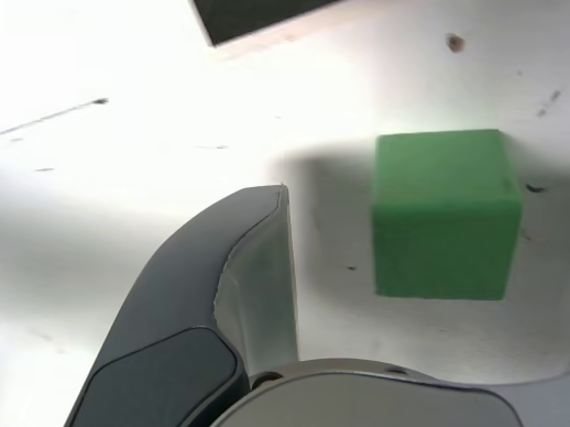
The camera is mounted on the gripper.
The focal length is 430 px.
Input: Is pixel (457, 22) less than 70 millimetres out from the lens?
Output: no
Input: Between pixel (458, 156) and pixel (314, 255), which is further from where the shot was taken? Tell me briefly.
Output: Pixel (314, 255) sits farther back.
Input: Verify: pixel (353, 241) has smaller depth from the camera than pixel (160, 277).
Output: no
